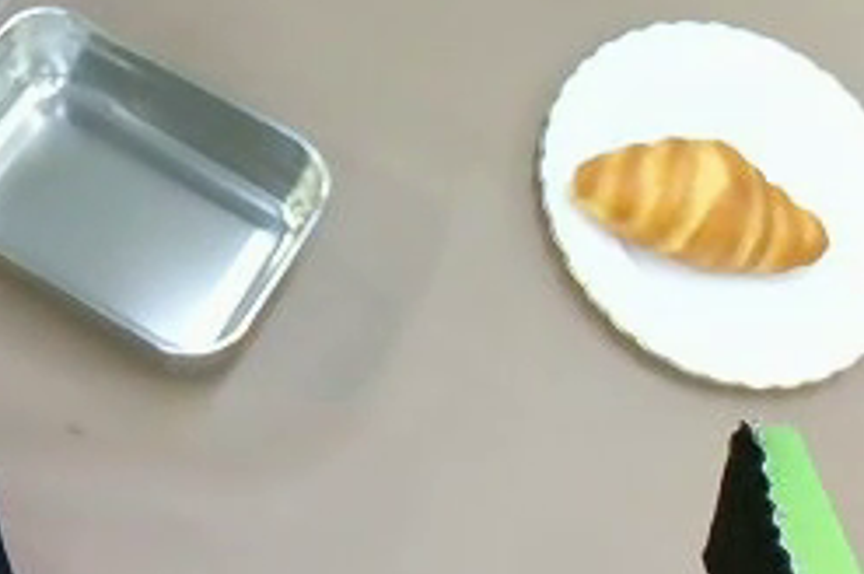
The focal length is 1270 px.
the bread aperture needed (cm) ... 7
